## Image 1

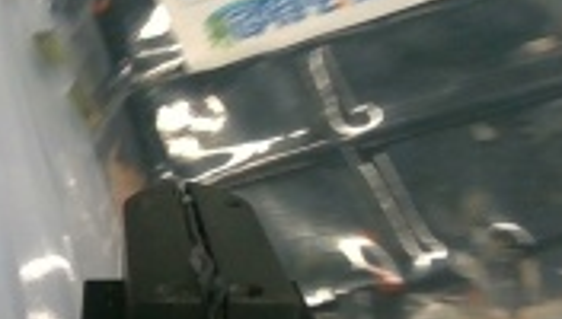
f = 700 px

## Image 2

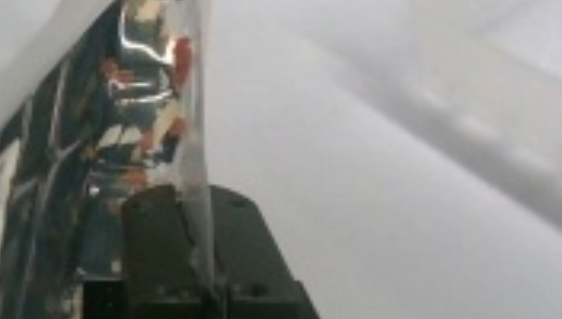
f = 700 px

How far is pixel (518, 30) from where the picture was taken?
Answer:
Approximately 0.359 meters
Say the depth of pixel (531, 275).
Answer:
Approximately 0.276 meters
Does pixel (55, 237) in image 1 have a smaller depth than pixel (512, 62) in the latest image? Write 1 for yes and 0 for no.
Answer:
1
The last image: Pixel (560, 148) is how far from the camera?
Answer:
Approximately 0.296 meters
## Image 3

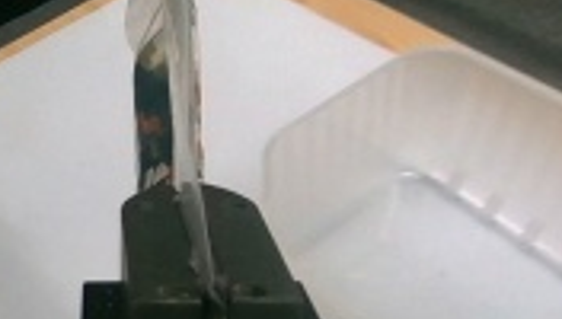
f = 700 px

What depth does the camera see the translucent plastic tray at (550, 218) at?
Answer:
Approximately 0.411 meters
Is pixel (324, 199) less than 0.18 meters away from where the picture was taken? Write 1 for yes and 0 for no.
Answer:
0
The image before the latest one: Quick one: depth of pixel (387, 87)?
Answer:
Approximately 0.344 meters
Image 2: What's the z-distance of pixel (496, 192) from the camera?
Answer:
Approximately 0.301 meters
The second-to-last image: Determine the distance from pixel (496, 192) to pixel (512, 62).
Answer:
Approximately 0.053 meters
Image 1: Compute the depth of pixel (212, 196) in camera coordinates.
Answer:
Approximately 0.102 meters
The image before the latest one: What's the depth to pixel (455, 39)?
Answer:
Approximately 0.301 meters
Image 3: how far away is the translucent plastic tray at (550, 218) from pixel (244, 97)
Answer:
Approximately 0.209 meters
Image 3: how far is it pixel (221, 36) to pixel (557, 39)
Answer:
Approximately 1.198 meters
